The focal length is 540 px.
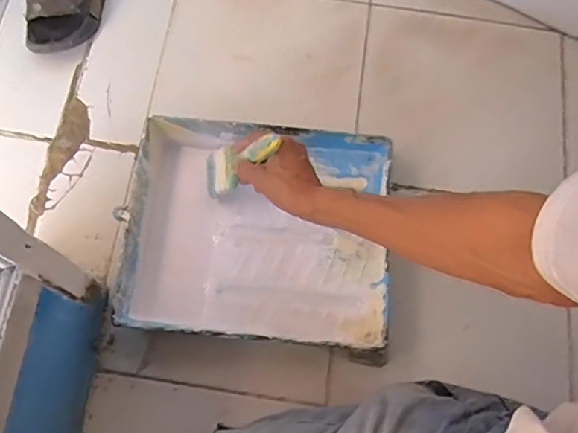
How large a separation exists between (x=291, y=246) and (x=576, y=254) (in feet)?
1.456

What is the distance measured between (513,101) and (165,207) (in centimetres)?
58.0

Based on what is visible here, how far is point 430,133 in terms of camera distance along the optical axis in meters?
0.871

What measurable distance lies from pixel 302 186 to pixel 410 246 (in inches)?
5.83

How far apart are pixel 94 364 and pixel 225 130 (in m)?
0.369

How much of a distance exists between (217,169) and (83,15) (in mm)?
370

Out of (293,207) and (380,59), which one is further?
(380,59)

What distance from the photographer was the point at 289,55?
0.908m

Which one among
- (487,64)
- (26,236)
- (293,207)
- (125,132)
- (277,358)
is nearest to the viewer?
(26,236)

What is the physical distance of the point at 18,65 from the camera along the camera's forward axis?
0.849 m

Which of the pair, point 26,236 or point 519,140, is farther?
point 519,140

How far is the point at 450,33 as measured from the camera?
0.930 metres

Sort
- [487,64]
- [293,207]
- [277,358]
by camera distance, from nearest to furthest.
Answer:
[293,207] < [277,358] < [487,64]

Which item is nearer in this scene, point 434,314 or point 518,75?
point 434,314

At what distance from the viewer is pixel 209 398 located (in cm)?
71.2

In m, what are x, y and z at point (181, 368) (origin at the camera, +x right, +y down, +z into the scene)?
(-0.145, 0.205, 0.719)

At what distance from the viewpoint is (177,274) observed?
736 millimetres

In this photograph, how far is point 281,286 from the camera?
0.739 m

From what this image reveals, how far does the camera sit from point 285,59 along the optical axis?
2.971 feet

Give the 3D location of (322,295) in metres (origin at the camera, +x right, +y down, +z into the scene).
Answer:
(0.044, 0.107, 0.729)

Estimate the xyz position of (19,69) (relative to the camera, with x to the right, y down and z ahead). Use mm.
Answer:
(-434, -237, 850)

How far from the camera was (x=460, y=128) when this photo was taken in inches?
34.72

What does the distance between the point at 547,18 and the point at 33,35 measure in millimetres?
850
